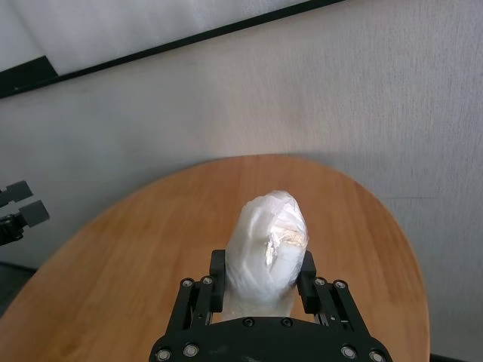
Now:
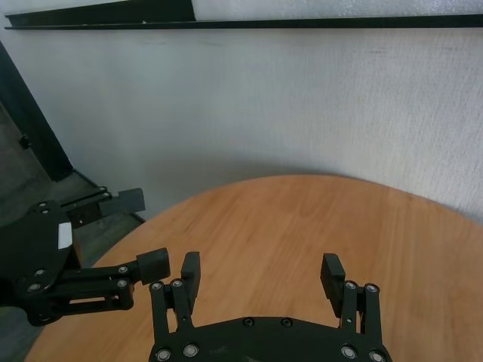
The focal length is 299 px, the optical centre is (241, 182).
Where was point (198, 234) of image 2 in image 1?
[106, 238]
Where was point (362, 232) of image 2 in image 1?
[226, 190]
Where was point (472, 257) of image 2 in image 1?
[295, 178]
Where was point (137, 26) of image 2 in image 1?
[11, 92]
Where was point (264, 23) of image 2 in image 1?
[108, 63]
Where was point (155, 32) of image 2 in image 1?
[29, 93]
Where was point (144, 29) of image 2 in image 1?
[19, 94]
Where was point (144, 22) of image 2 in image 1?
[17, 88]
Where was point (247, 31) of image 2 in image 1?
[102, 73]
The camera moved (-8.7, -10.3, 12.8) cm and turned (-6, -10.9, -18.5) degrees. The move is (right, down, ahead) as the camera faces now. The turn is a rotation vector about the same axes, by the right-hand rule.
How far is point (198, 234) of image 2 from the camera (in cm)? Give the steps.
Match in image 1: (106, 238)
Lens distortion: small
Without the rotation = (106, 238) rotated by (6, 10.9, 18.5) degrees = (165, 170)
Shift in y = 170 - 234 = -64 px
Pixels from centre = 170 - 182 = -12 px
Depth = (focal length · move down - pixels from centre · move ahead) / shift = (299 · (-10.3) - (-12) · 12.8) / (-64) = (-3079.7 - (-153.6)) / (-64) = -2926.1 / (-64) = 45.7 cm
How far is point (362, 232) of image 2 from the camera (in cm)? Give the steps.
Match in image 1: (226, 190)
Lens distortion: small
Without the rotation = (226, 190) rotated by (6, 10.9, 18.5) degrees = (286, 163)
Shift in x = 286 - 362 = -76 px
Pixels from centre = 286 - 241 = 45 px
Depth = (focal length · move right - pixels from centre · move ahead) / shift = (299 · (-8.7) - 45 · 12.8) / (-76) = (-2601.3 - 576) / (-76) = -3177.3 / (-76) = 41.8 cm
